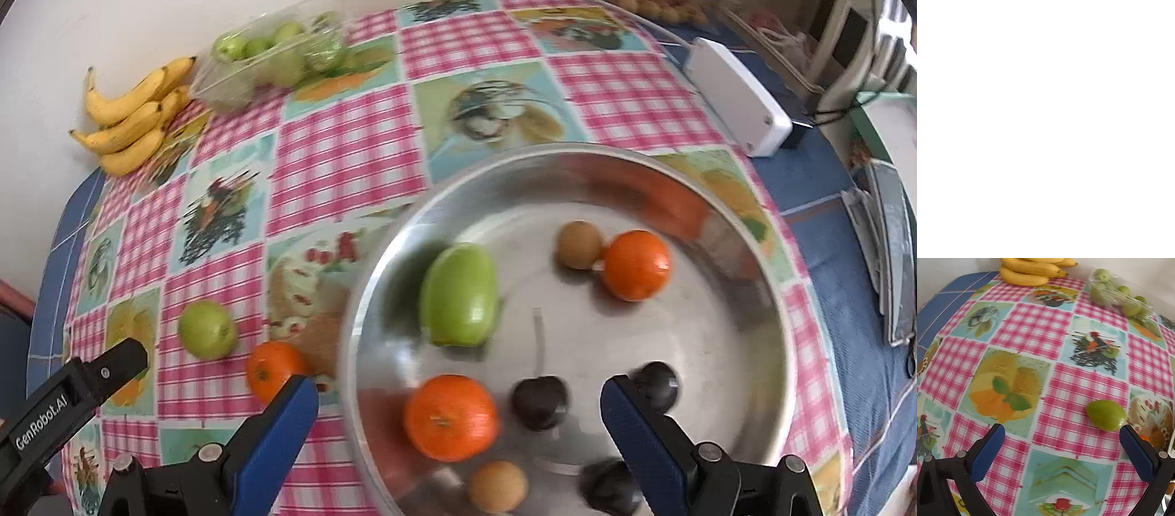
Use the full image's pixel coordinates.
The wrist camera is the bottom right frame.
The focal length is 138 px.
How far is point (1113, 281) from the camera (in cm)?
28.9
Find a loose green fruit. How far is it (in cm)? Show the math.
Location: (1106, 415)
Edge pixels: (1096, 427), (1114, 401)
Apparent size = √((1114 − 1096)² + (427 − 401)²) = 32 px
True size ≈ 3.8 cm
Distance = focal length × true size / apparent size = 138 × 3.8 / 32 = 16.4 cm
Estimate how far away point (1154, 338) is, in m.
0.266
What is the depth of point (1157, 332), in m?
0.284
